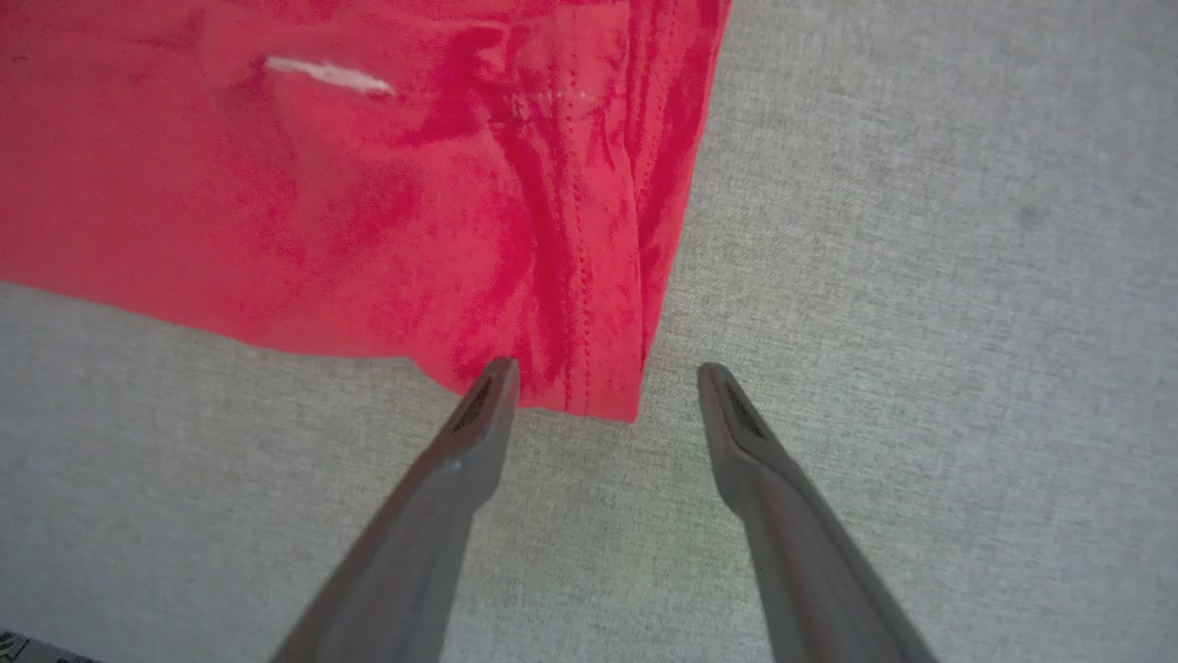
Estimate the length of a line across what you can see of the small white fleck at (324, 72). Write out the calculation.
True size ≈ 3.2 cm
Endpoints: (267, 58), (393, 90)
Size in the image = √((393 - 267)² + (90 - 58)²) = 130 px
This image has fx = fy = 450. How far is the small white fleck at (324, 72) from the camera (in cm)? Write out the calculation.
Depth = focal length × true size / size in the image = 450 × 3.2 / 130 = 11.1 cm
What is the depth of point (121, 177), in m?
0.117
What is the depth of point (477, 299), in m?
0.114
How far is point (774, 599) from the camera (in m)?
0.066
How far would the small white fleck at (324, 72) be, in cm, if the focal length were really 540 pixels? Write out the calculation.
Depth = focal length × true size / size in the image = 540 × 3.2 / 130 = 13.3 cm
